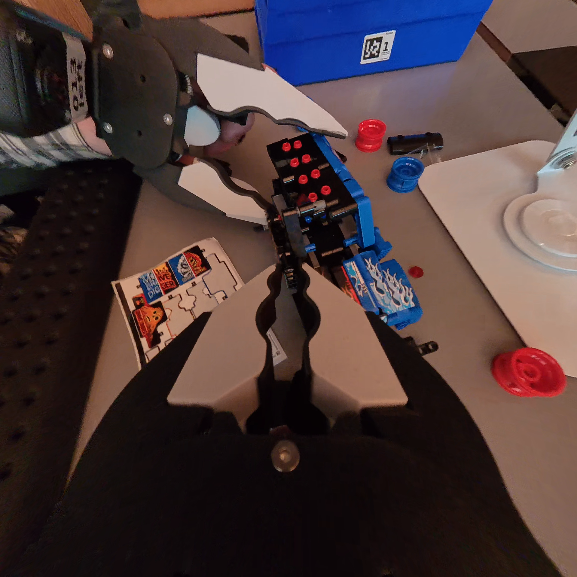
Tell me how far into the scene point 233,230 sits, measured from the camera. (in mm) 252 mm
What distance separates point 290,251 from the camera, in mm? 147 mm
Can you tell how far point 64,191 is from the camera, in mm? 264 mm
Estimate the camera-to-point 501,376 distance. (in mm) 170 mm
